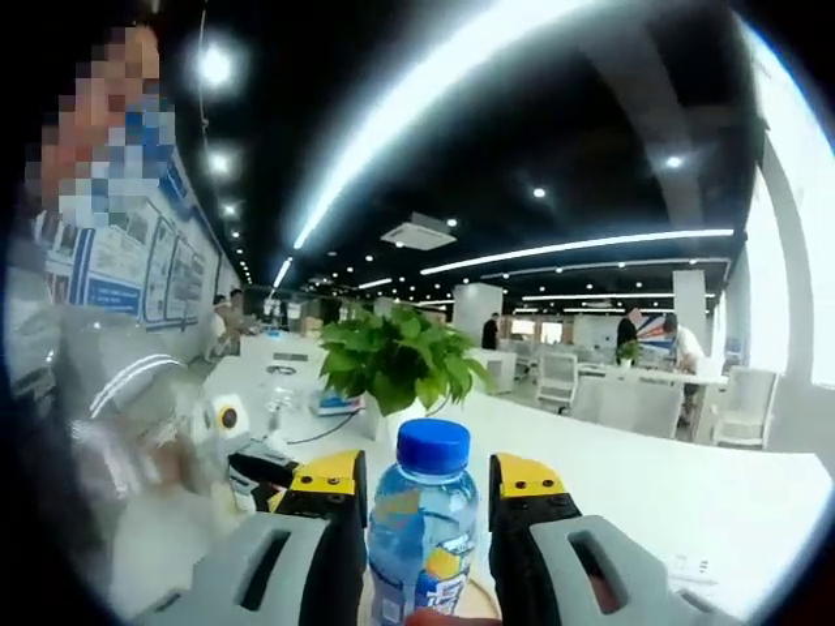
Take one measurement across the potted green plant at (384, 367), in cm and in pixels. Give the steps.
Actual size ≈ 29.2 cm
Edge pixels: (338, 390), (457, 331)
Size in the image = √((457 - 338)² + (390 - 331)²) = 133 px
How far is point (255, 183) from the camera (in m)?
2.819
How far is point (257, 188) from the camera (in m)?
2.935
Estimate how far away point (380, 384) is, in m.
0.540
